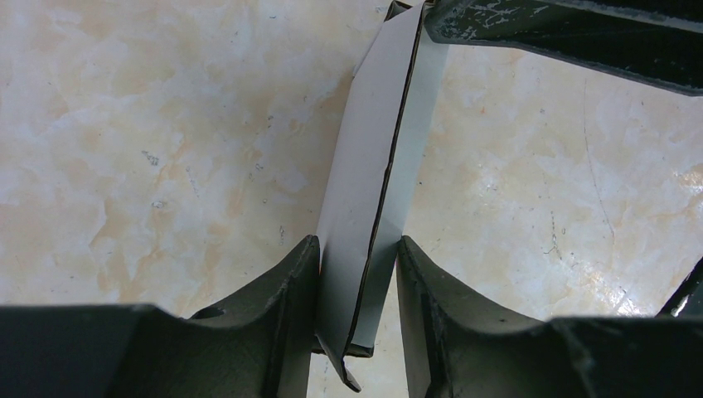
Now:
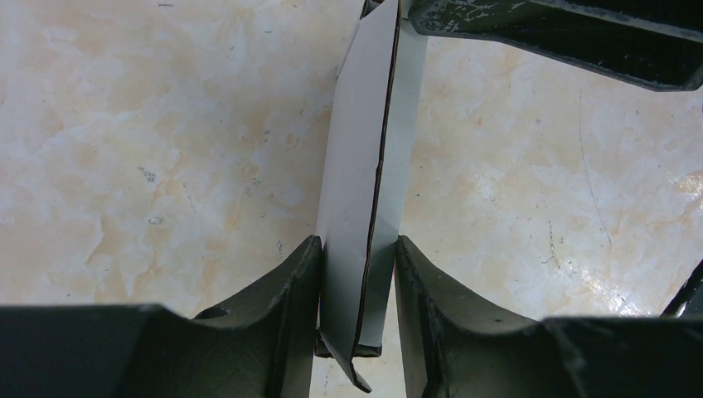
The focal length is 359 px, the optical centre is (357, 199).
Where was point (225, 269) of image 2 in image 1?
[227, 253]
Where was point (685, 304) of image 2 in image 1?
[687, 297]
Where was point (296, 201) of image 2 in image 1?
[298, 187]
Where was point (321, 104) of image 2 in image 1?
[324, 90]
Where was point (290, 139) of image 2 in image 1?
[293, 125]
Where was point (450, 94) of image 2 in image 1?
[454, 83]
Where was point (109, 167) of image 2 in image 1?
[113, 151]
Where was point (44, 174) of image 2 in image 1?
[49, 156]
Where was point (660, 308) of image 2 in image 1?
[662, 300]
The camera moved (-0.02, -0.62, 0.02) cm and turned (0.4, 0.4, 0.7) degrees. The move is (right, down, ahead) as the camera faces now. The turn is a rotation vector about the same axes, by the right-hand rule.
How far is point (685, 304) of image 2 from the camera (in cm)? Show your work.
In image 1: (687, 297)
Lens distortion: small
Without the rotation = (687, 297) rotated by (-0.4, -0.4, -0.7) degrees = (684, 295)
Disparity in y = 295 - 304 = -9 px, too small to triangulate
Depth ≈ 24.5 cm
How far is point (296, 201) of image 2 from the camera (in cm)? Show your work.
In image 1: (298, 187)
Lens distortion: small
Without the rotation = (298, 187) rotated by (-0.4, -0.4, -0.7) degrees = (295, 190)
Disparity in y = 190 - 201 = -11 px
Pixels from centre = 190 - 199 = -9 px
Depth = (focal length * move down - pixels from centre * move ahead) / disparity = (359 * (-0.62) - (-9) * 0.02) / (-11) = (-222.58 - (-0.18)) / (-11) = -222.4 / (-11) = 20.2 cm
